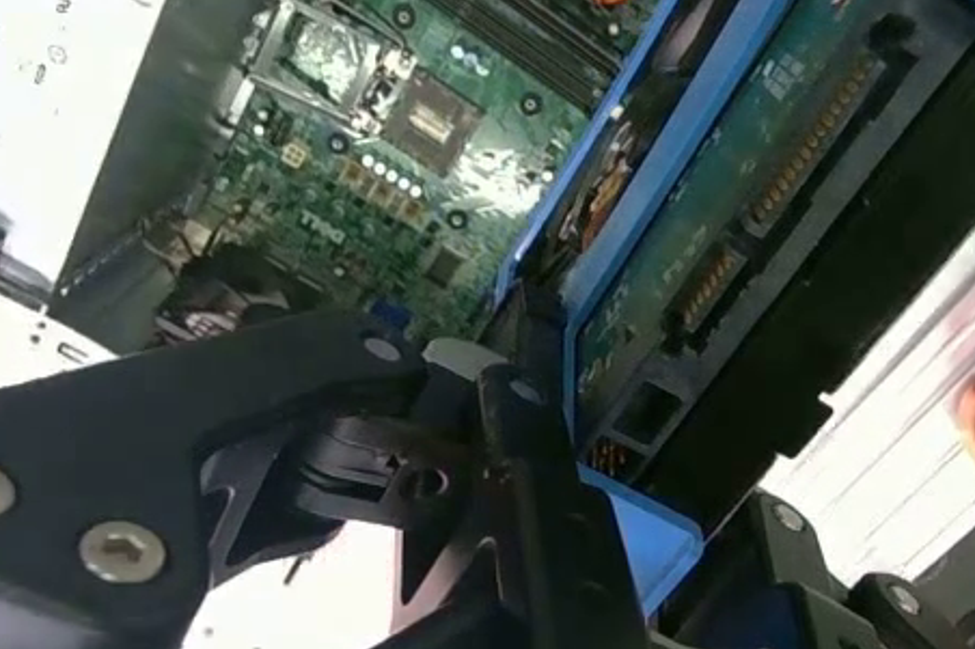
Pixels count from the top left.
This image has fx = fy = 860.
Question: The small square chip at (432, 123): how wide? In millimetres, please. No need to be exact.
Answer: 40 mm

